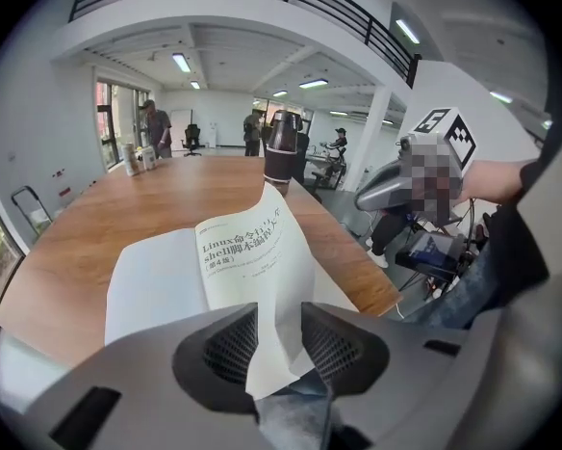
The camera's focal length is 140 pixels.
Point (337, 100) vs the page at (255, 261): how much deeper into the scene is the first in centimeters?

348

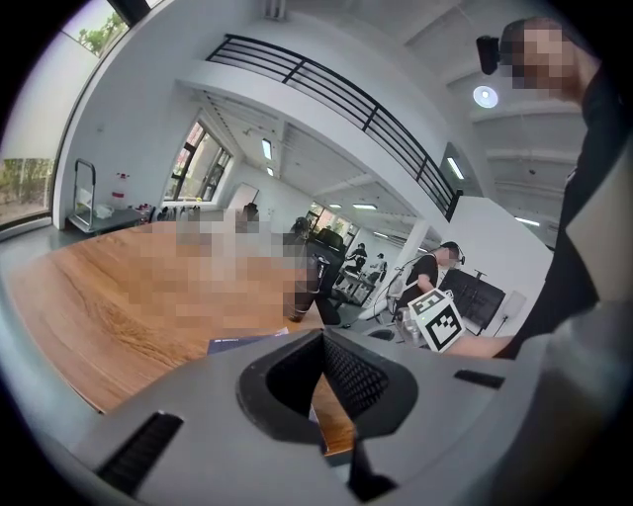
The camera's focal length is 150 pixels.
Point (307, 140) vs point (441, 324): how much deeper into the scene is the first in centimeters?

241

